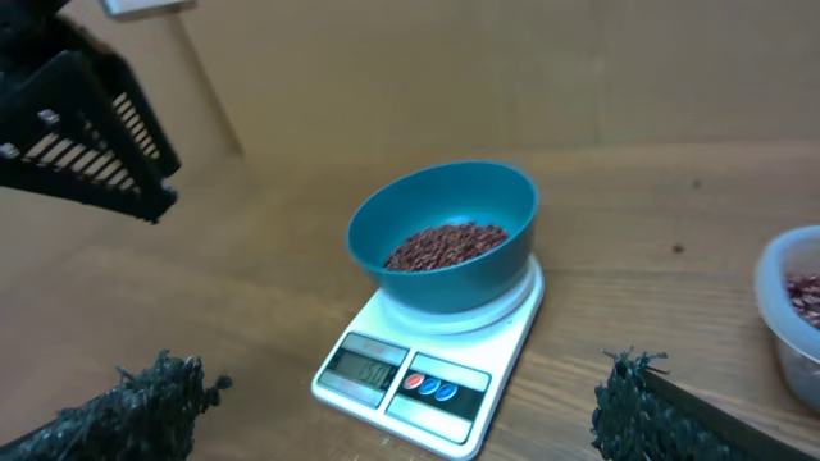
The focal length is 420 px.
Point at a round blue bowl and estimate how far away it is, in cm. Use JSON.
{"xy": [459, 192], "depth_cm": 43.0}
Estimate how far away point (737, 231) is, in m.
0.38
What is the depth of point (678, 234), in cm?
40.0
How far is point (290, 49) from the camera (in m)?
0.77
